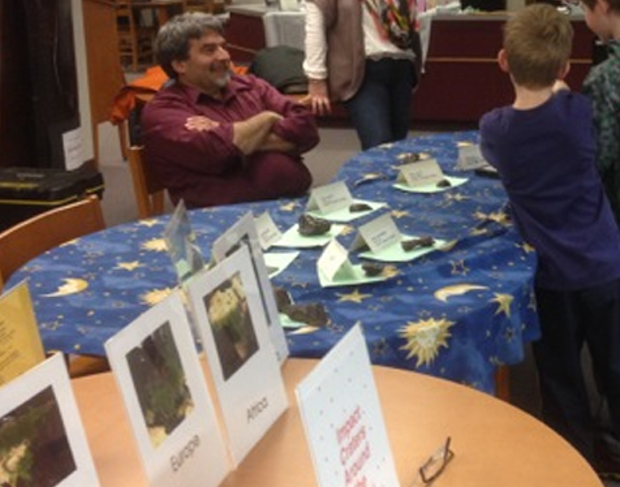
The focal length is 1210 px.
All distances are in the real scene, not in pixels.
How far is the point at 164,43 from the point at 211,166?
1.44 ft

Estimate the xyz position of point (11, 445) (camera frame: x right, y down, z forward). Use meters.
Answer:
(-0.30, 0.21, 1.21)

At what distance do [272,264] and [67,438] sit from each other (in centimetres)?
133

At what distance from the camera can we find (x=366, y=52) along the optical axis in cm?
439

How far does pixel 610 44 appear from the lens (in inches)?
116

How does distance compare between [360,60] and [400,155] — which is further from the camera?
[360,60]

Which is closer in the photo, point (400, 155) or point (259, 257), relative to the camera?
point (259, 257)

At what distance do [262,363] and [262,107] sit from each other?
2231mm

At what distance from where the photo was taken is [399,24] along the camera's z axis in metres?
4.40

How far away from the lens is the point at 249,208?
10.3ft

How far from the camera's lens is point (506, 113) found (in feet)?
8.97

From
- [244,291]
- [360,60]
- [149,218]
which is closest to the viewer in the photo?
[244,291]

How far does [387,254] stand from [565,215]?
42 centimetres

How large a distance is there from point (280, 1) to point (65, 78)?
7.37 feet

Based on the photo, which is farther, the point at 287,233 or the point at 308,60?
the point at 308,60

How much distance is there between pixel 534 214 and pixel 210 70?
135 cm

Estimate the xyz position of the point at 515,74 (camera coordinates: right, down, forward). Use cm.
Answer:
(46, -37, 270)

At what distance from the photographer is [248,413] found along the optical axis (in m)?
1.71

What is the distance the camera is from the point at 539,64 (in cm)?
266

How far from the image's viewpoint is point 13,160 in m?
6.46

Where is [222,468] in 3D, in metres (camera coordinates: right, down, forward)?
(-0.12, 0.30, 1.63)

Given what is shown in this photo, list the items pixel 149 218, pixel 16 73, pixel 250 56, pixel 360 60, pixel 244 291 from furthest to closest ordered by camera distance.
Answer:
pixel 250 56 → pixel 16 73 → pixel 360 60 → pixel 149 218 → pixel 244 291

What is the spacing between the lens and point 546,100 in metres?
2.69
